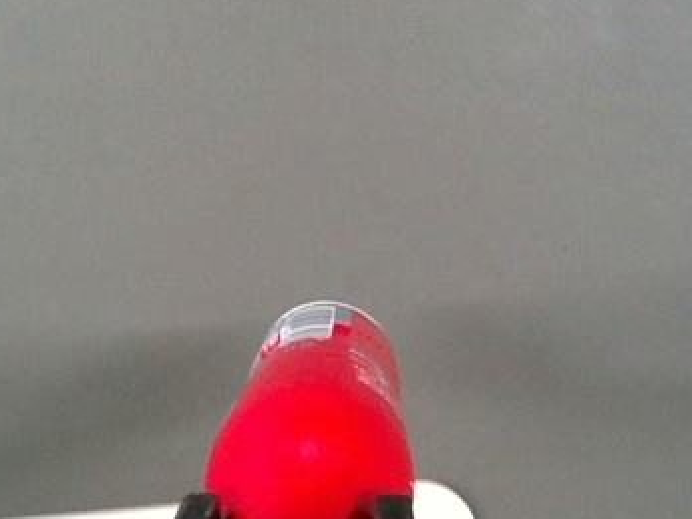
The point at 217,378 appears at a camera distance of 17.4 inches.
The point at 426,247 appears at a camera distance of 17.3 inches.
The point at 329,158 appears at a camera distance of 16.8 inches.
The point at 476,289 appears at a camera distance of 17.6 inches.
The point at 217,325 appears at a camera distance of 17.2 inches.
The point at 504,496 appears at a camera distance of 18.6 inches.
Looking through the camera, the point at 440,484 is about 18.4 inches away.
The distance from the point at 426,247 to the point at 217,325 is 5.0 inches.
